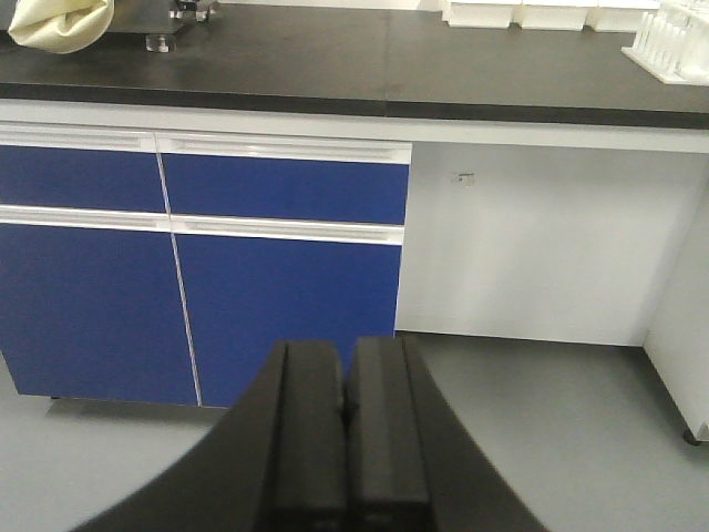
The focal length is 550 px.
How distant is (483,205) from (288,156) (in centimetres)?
55.0

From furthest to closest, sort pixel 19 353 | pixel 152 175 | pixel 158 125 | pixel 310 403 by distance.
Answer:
1. pixel 19 353
2. pixel 152 175
3. pixel 158 125
4. pixel 310 403

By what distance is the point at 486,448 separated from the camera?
1.128 metres

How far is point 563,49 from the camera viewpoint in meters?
1.037

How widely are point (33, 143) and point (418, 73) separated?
611 millimetres

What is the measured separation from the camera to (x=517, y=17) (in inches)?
47.32

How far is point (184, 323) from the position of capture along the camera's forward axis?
3.363ft

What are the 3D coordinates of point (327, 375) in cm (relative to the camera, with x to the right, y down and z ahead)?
(-0.3, 2.4, 9.9)

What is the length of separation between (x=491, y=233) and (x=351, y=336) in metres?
0.445

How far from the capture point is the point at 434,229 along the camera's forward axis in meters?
1.261

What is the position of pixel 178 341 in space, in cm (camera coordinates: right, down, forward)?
(-31.7, 19.3, 105.2)

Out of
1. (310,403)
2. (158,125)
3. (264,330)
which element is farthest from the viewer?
(264,330)

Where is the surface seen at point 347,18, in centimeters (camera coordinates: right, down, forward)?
(0.7, -50.1, 123.5)

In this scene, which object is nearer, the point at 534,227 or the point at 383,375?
the point at 383,375

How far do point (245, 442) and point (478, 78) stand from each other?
86.4 centimetres

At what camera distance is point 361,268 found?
935mm

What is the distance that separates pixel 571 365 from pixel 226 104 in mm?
1017

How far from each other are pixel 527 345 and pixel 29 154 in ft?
3.779

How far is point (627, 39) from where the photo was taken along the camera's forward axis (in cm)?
111.0

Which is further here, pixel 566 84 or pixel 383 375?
pixel 566 84

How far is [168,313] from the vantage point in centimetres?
101.6

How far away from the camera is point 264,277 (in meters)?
0.959

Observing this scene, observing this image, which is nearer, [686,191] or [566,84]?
[566,84]
